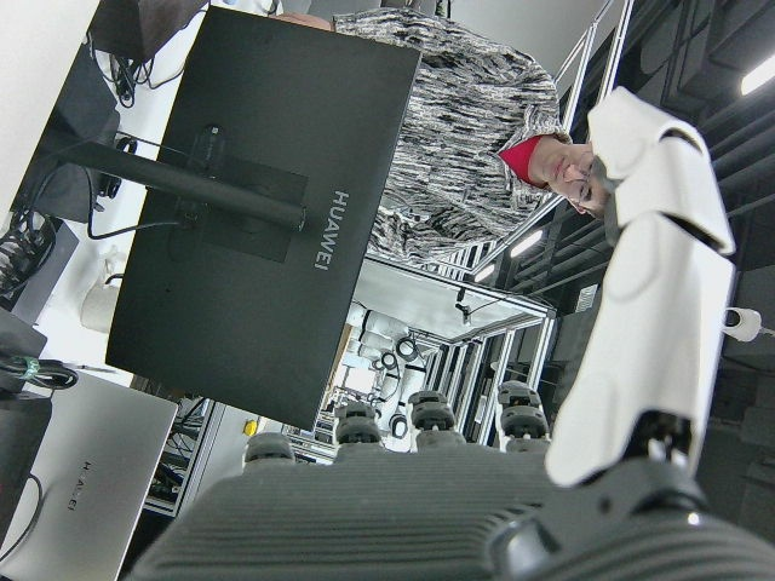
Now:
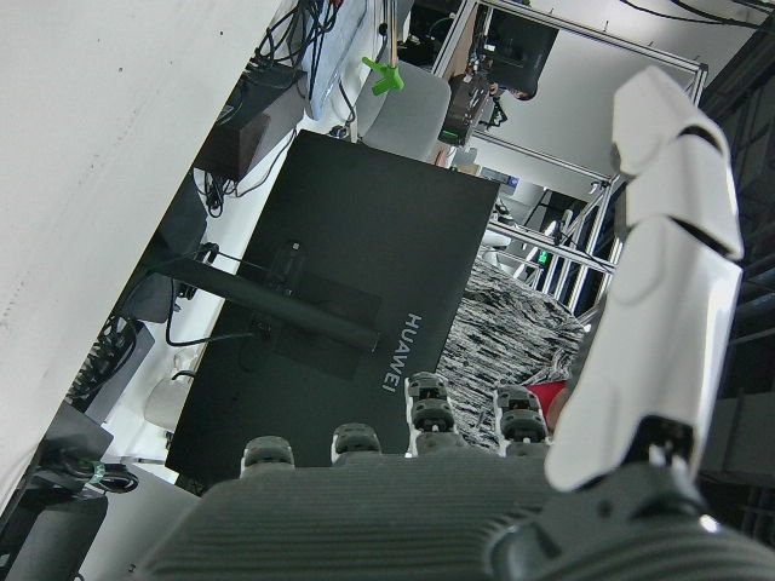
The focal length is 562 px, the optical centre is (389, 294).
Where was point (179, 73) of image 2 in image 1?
out of view
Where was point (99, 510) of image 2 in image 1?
[43, 411]
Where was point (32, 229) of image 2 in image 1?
out of view
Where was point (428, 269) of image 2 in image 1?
[352, 145]
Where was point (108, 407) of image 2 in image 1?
[37, 307]
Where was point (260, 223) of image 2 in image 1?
[176, 108]
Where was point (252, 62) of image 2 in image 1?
out of view
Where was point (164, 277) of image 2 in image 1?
[77, 169]
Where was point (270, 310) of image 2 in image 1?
[191, 192]
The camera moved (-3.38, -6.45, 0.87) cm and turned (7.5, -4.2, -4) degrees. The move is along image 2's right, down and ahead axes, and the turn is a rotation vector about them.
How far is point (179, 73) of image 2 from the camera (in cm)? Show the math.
Same point in image 1: out of view, so can't triangulate
Estimated depth ≈ 54.1 cm
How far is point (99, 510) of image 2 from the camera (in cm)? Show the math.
Same point in image 1: (43, 411)
Lens distortion: small
Without the rotation = (43, 411) rotated by (-7.5, 4.2, 4) degrees = (78, 460)
Disparity in y = 460 - 510 = -50 px
Pixels from centre = 460 - 294 = 166 px
Depth = (focal length * move down - pixels from centre * move ahead) / disparity = (562 * (-6.45) - 166 * 0.87) / (-50) = (-3624.9 - 144.42) / (-50) = -3769.32 / (-50) = 75.4 cm
